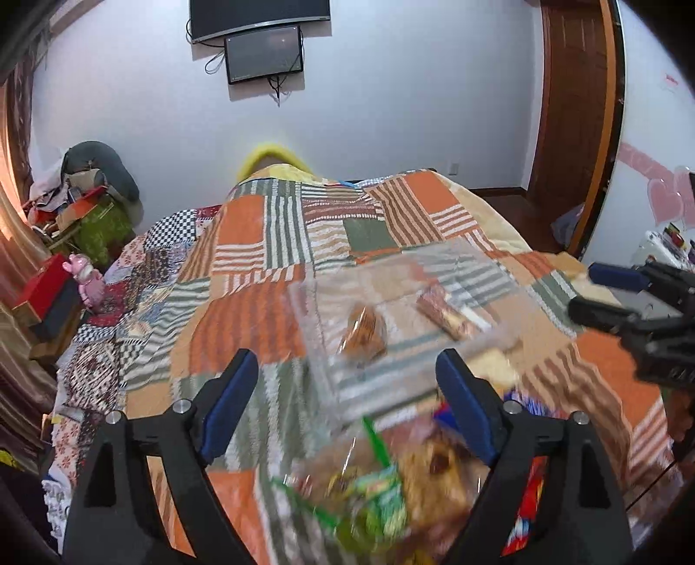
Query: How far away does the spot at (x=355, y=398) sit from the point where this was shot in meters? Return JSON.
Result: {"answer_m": 0.270}
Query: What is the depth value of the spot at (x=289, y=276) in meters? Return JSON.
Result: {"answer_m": 0.473}
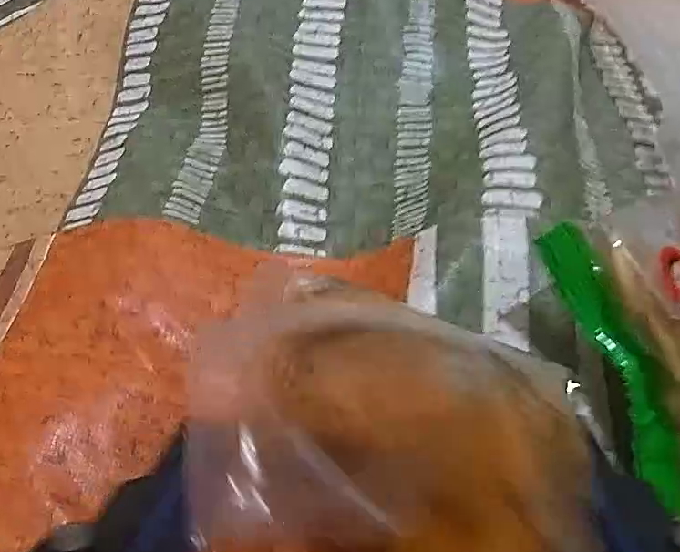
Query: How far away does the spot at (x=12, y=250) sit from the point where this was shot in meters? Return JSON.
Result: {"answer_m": 0.160}
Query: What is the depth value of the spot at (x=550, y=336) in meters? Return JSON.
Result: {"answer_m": 0.127}
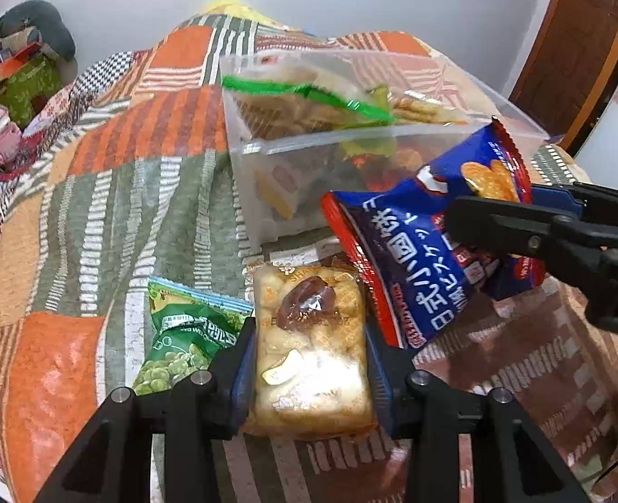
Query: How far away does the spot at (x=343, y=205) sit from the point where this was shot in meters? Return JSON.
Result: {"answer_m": 0.124}
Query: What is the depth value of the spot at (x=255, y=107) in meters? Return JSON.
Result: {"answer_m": 0.108}
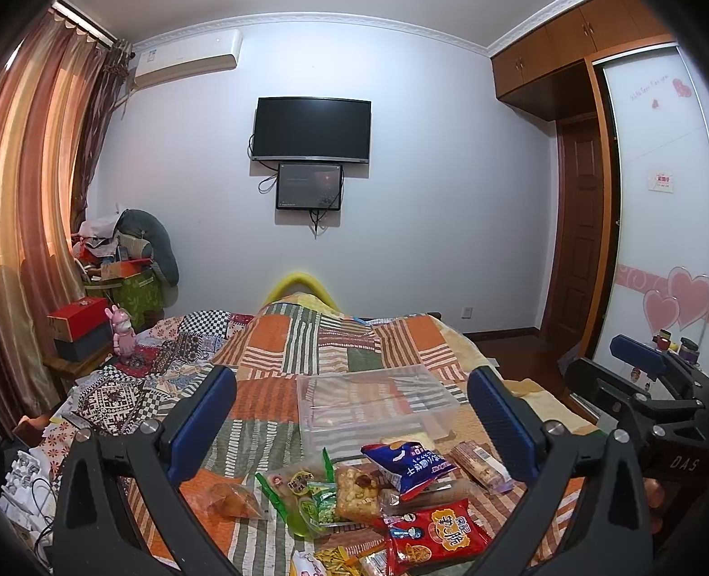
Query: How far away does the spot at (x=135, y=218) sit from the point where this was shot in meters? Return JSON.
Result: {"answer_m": 1.348}
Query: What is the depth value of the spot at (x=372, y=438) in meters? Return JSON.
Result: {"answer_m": 0.389}
